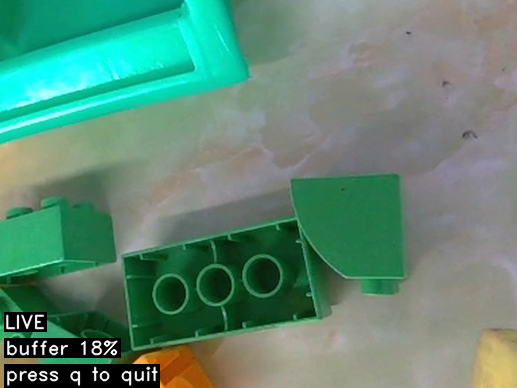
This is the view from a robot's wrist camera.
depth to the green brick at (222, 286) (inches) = 6.9
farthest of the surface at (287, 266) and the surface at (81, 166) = surface at (81, 166)
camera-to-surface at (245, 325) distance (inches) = 6.4
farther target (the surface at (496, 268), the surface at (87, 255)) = surface at (87, 255)
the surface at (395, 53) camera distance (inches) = 7.2
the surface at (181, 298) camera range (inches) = 7.1
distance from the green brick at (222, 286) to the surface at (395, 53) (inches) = 3.9
